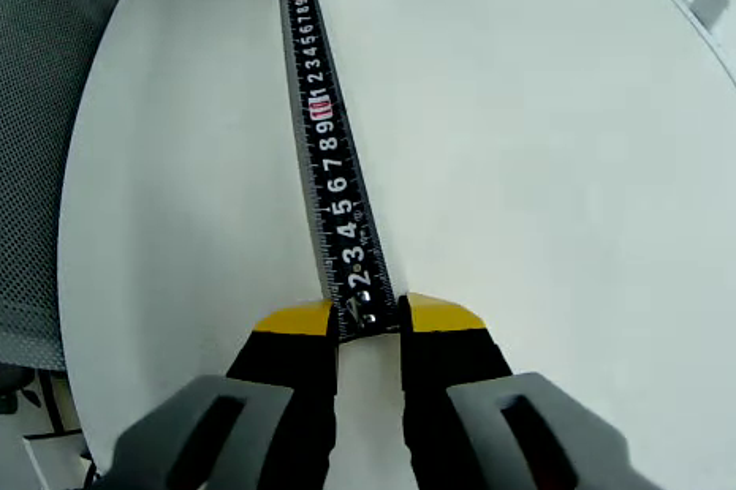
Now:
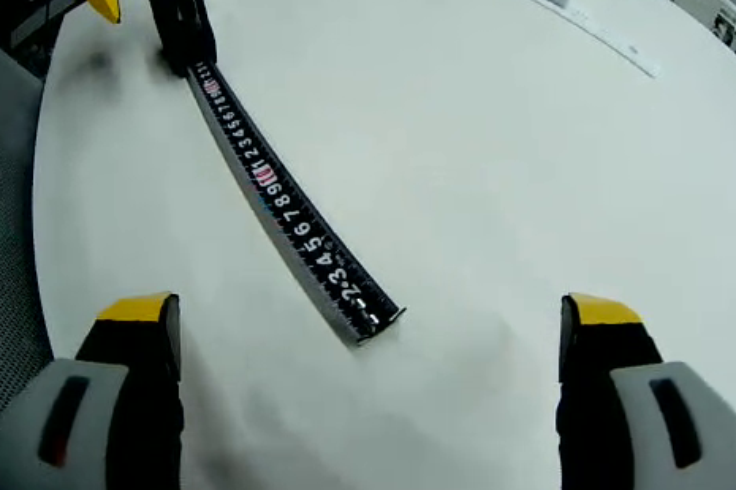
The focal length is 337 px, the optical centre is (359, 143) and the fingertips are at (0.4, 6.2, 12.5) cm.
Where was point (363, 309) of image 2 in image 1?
[362, 305]
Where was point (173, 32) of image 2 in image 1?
out of view
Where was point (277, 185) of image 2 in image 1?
[329, 124]
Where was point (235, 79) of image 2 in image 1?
out of view
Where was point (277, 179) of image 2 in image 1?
[332, 116]
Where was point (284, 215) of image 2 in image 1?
[323, 162]
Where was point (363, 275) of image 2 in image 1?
[379, 266]
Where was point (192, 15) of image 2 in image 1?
out of view
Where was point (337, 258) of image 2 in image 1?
[361, 234]
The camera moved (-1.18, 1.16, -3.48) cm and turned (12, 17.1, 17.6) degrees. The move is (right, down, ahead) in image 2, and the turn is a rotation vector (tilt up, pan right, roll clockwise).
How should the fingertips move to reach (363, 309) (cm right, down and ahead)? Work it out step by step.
In image 1: (362, 305)
Lens distortion: large, but it mostly cancels out here
Without the rotation = (362, 305) rotated by (-12, -17.1, -17.6) degrees = (324, 414)
Disparity in y = 414 - 309 = 105 px
Pixels from centre = 414 - 143 = 271 px
Depth = (focal length * move down - pixels from centre * move ahead) / disparity = (337 * 1.16 - 271 * (-3.48)) / 105 = (390.92 - (-943.08)) / 105 = 1334 / 105 = 12.7 cm
Right of the camera ≈ 0.2 cm
Down from the camera ≈ 6.8 cm
Offset = (right, down, depth) - fingertips = (0.2, 6.8, 12.7) - (0.4, 6.2, 12.5) = (-0.2, 0.6, 0.2) cm
Between the fingers? yes
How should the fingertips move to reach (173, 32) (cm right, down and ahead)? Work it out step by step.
In image 1: out of view, so can't triangulate
Depth ≈ 23.1 cm
Right of the camera ≈ -15.0 cm
Down from the camera ≈ -9.0 cm
Offset = (right, down, depth) - fingertips = (-15.0, -9.0, 23.1) - (0.4, 6.2, 12.5) = (-15.4, -15.2, 10.6) cm
Between the fingers? no
